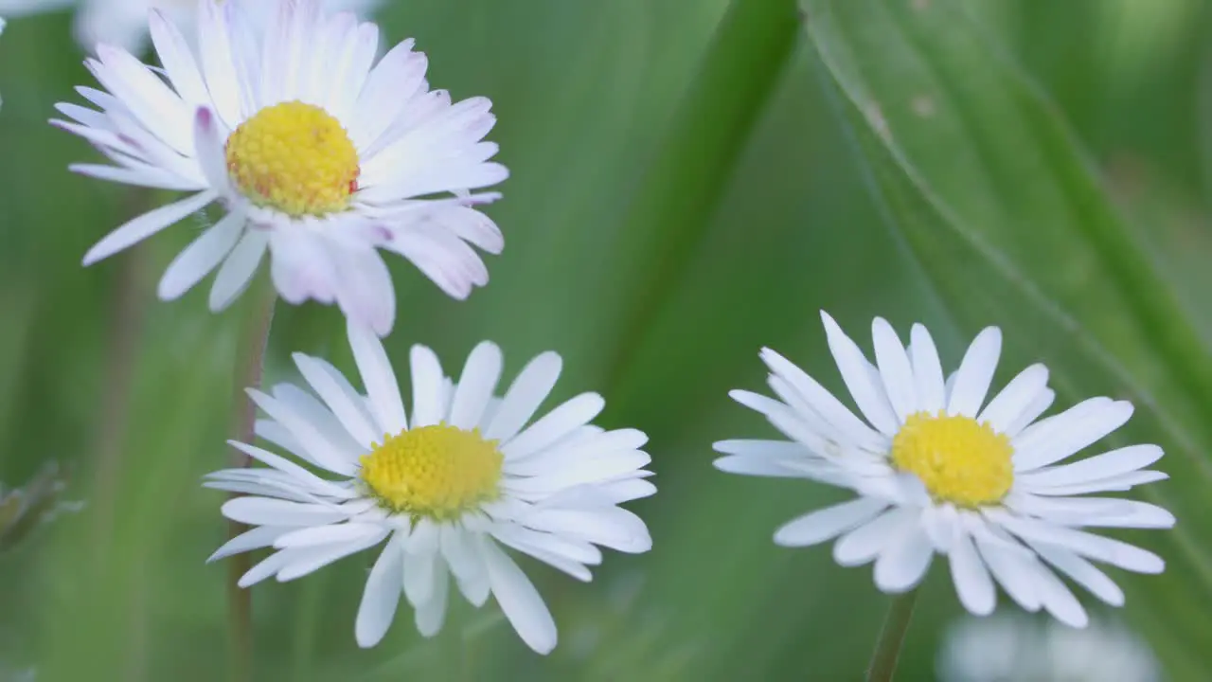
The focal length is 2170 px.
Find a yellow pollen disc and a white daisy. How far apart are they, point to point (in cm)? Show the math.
Yellow pollen disc: at (433, 471), depth ≈ 11.3 cm
White daisy: at (955, 474), depth ≈ 11.3 cm
Offset across the image ≈ 2.7 cm
Depth offset = 11.3 − 11.3 = 0.0 cm
Distance = √(offset across the image² + depth offset²) = √(2.7² + 0.0²) = 2.7 cm
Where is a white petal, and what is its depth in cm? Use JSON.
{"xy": [1080, 543], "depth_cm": 10.8}
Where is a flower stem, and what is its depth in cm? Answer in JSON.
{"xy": [891, 638], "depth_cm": 10.9}
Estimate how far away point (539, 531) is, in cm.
11.1
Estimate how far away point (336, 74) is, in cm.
12.1
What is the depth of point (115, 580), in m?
0.11
